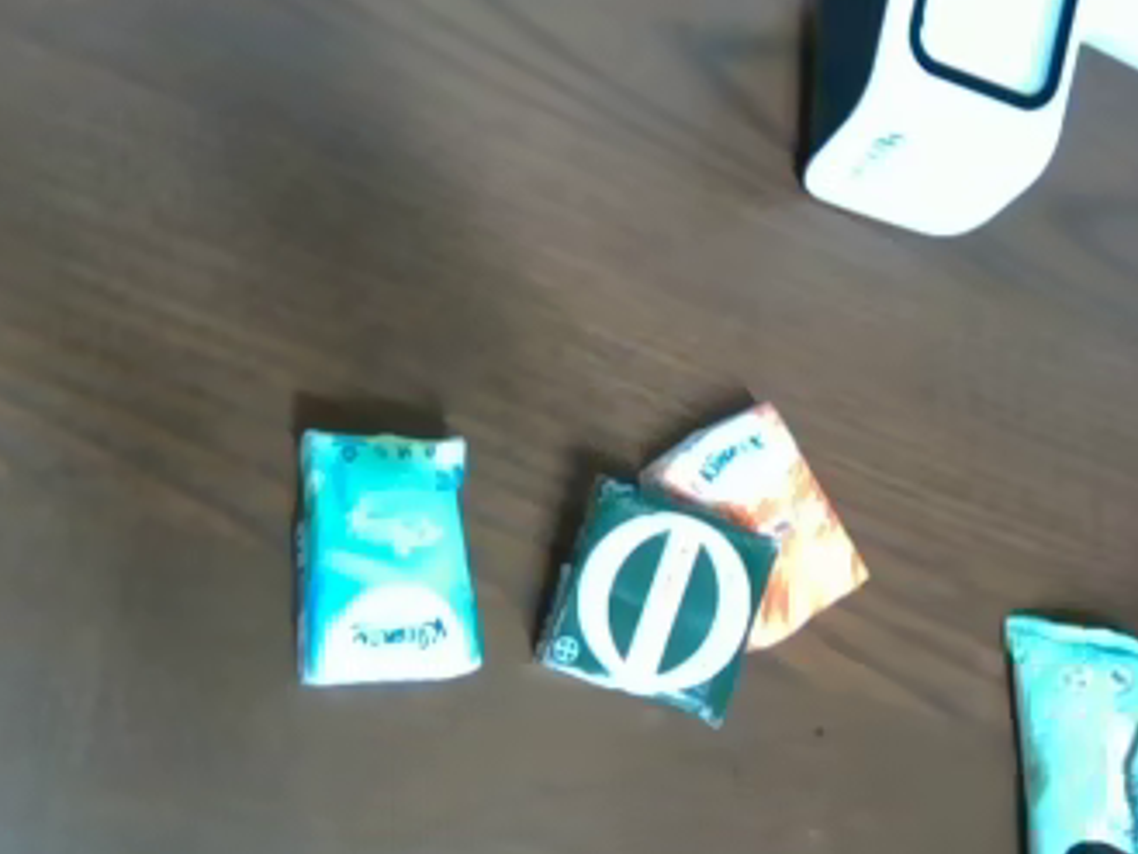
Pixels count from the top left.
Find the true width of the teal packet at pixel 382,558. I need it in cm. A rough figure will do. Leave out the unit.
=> 5
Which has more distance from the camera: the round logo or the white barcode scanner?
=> white barcode scanner
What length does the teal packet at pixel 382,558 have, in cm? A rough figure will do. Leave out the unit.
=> 8
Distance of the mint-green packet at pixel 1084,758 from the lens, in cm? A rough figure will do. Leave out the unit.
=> 42
